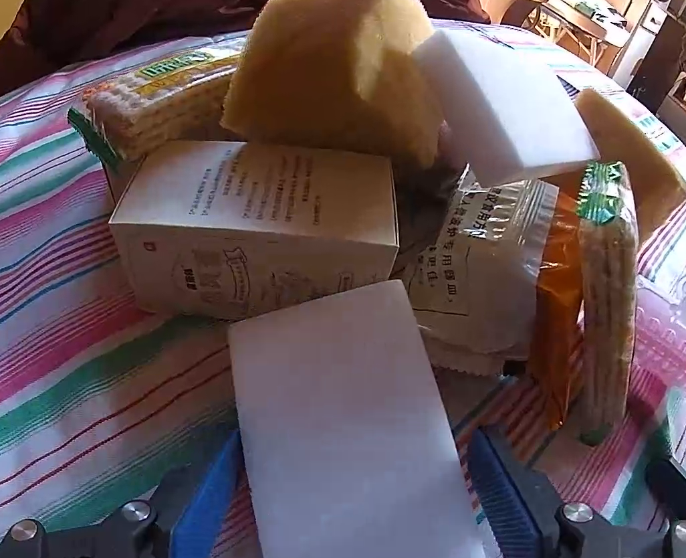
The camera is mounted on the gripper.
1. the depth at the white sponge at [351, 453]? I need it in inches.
around 4.0 in
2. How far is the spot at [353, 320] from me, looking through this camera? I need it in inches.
around 4.8 in
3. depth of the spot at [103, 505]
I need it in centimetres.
around 10.6 cm
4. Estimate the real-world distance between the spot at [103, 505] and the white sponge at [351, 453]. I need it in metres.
around 0.089 m
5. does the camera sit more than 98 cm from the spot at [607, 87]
no
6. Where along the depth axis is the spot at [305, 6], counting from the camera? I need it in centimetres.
around 12.5 cm
